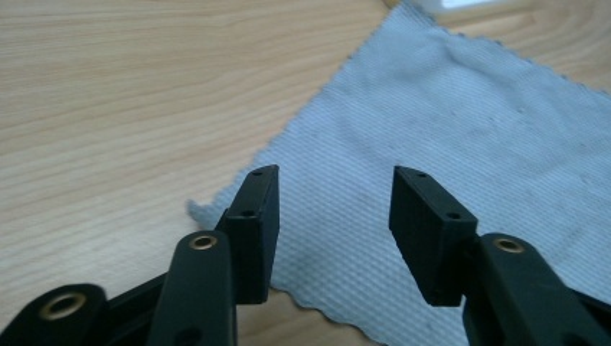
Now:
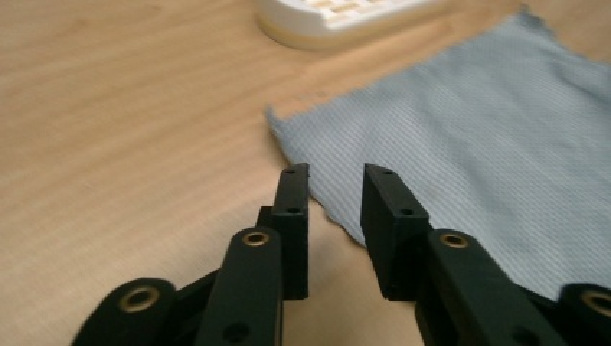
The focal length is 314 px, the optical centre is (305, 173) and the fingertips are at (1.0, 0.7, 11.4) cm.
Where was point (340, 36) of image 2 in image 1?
[449, 14]
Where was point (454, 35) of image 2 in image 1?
[537, 25]
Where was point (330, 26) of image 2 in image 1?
[444, 4]
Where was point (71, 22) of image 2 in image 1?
out of view
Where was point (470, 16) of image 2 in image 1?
[551, 14]
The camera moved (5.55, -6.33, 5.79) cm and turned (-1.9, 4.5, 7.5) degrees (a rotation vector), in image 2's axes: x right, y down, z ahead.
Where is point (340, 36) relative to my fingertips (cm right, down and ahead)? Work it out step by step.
Same point in image 1: (449, 14)
Lens distortion: small
Corrected for the turn = (449, 14) rotated by (1.9, -4.5, -7.5) degrees = (400, -10)
Parallax in x = 400 - 340 = 60 px
Pixels from centre = 400 - 305 = 95 px
Depth = (focal length * move right - pixels from centre * move ahead) / parallax = (314 * 5.55 - 95 * 5.79) / 60 = (1742.7 - 550.05) / 60 = 1192.65 / 60 = 19.9 cm
Right of the camera = (x - centre x) * depth / focal length = (340 - 305) * 19.9 / 314 = 2.2 cm
Down from the camera = (y - centre y) * depth / focal length = (36 - 173) * 19.9 / 314 = -8.7 cm
Offset = (right, down, depth) - fingertips = (2.2, -8.7, 19.9) - (1.0, 0.7, 11.4) = (1.2, -9.4, 8.5) cm
Between the fingers? no
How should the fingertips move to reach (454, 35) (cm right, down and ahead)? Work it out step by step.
Same point in image 1: (537, 25)
Lens distortion: small
Corrected for the turn = (537, 25) rotated by (1.9, -4.5, -7.5) degrees = (484, -7)
Parallax in y = -7 - 35 = -42 px
Pixels from centre = -7 - 173 = -180 px
Depth = (focal length * move down - pixels from centre * move ahead) / parallax = (314 * (-6.33) - (-180) * 5.79) / (-42) = (-1987.62 - (-1042.2)) / (-42) = -945.42 / (-42) = 22.5 cm
Right of the camera = (x - centre x) * depth / focal length = (454 - 305) * 22.5 / 314 = 10.7 cm
Down from the camera = (y - centre y) * depth / focal length = (35 - 173) * 22.5 / 314 = -9.9 cm
Offset = (right, down, depth) - fingertips = (10.7, -9.9, 22.5) - (1.0, 0.7, 11.4) = (9.7, -10.6, 11.1) cm
Between the fingers? no
